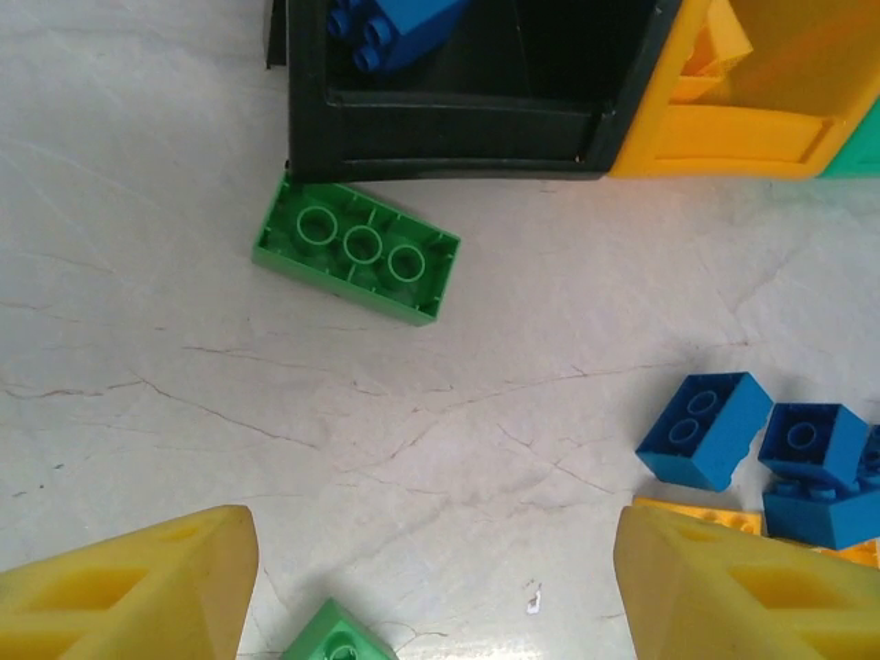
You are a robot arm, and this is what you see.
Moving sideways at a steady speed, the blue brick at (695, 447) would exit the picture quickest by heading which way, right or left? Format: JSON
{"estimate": "right"}

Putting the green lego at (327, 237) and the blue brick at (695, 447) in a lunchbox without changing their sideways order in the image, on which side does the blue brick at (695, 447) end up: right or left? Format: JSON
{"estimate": "right"}

